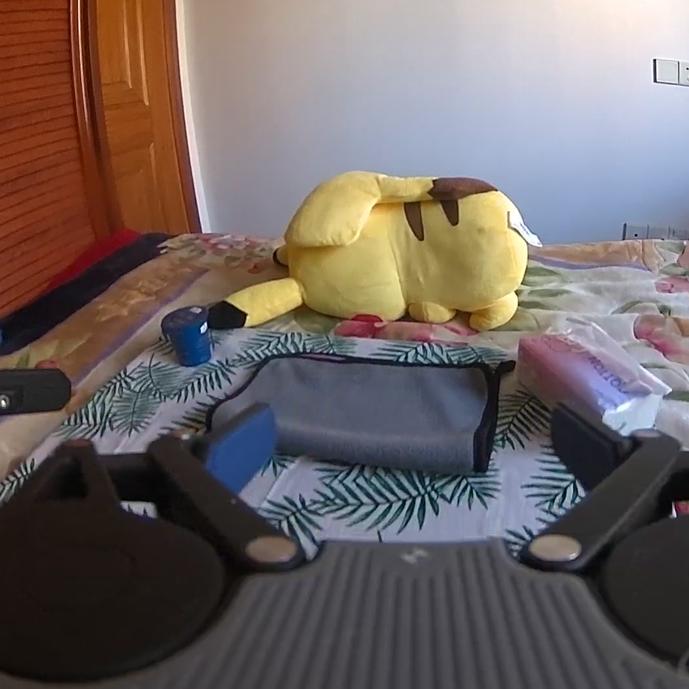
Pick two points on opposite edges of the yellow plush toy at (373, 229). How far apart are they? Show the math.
True size ≈ 22.2 cm
Edges: (373, 315), (374, 173)
Size in the image = √((374 - 373)² + (315 - 173)²) = 142 px
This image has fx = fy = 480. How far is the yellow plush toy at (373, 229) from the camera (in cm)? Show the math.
Depth = focal length × true size / size in the image = 480 × 22.2 / 142 = 75.0 cm
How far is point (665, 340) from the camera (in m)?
0.647
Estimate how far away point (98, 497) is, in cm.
6.1
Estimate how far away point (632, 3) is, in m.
1.291
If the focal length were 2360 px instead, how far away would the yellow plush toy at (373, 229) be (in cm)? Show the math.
Depth = focal length × true size / size in the image = 2360 × 22.2 / 142 = 369.0 cm
